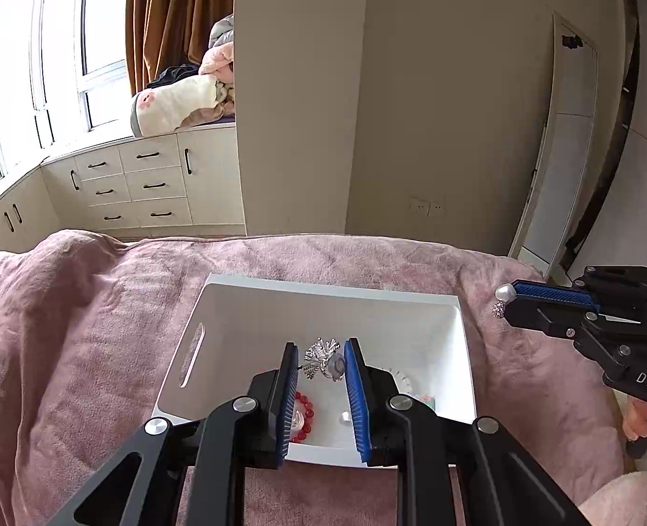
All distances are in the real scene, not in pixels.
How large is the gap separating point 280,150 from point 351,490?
91.6 centimetres

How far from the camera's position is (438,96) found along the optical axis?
840 millimetres

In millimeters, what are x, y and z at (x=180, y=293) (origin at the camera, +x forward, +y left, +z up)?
(421, 229, -47)

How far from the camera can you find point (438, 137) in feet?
3.12

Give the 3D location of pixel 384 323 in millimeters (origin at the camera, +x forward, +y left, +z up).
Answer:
(322, -70, -69)

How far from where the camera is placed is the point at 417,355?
1.139 feet

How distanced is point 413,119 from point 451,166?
255 mm

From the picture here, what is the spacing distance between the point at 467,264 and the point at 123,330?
23.65 inches

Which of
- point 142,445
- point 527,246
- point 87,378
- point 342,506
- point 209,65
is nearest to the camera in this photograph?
point 142,445

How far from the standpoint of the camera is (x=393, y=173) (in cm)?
105.2

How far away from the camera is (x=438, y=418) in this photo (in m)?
0.07

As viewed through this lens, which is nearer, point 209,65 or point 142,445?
point 142,445

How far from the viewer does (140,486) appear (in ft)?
0.13

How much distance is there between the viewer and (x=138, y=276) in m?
0.43

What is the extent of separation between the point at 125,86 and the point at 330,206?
5.904 feet

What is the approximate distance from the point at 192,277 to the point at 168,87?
1099 millimetres

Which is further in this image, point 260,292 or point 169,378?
point 260,292

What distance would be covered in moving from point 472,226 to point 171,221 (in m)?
1.55

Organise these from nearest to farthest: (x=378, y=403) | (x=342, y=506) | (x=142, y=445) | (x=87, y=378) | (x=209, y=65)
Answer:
(x=142, y=445)
(x=378, y=403)
(x=342, y=506)
(x=87, y=378)
(x=209, y=65)

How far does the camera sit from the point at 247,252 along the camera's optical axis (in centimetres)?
49.7

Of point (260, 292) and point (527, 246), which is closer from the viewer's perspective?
point (260, 292)

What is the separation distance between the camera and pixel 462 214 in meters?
1.18

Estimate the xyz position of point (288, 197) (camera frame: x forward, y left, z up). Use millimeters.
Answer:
(1015, 124, 238)
